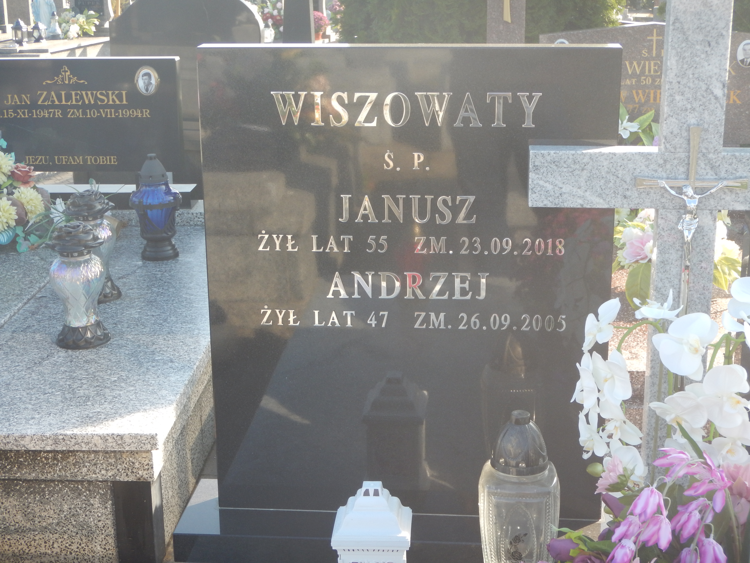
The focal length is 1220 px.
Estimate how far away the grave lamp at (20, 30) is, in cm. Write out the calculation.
Edge pixels: (19, 18), (19, 45)
True span ≈ 24.9 cm
Span in pixels = 45 - 18 = 27 px
Depth = focal length · true span / span in pixels = 1220 · 24.9 / 27 = 1125.1 cm
